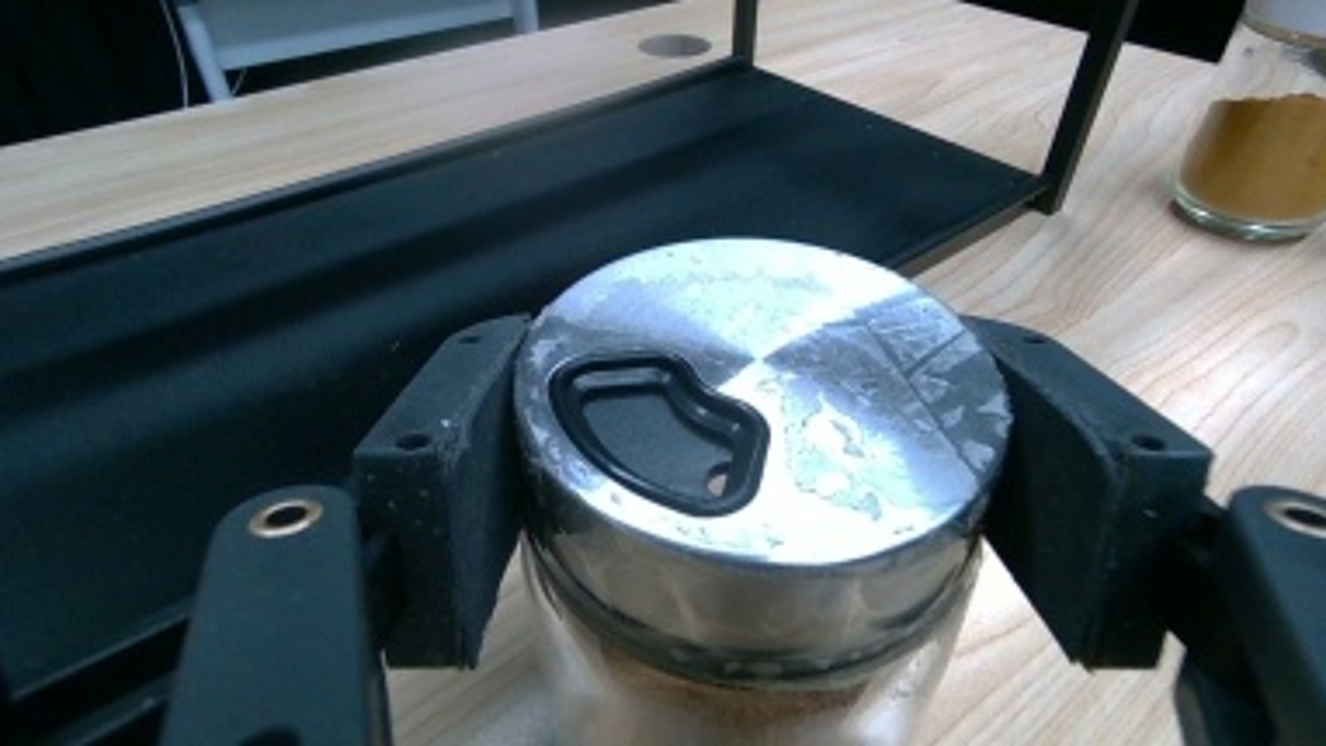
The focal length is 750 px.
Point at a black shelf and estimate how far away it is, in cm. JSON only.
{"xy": [452, 241], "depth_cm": 24.9}
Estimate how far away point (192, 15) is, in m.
1.548
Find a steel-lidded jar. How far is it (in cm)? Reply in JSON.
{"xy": [761, 435], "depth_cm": 7.5}
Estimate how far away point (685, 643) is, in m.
0.070
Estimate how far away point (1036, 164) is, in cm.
32.9
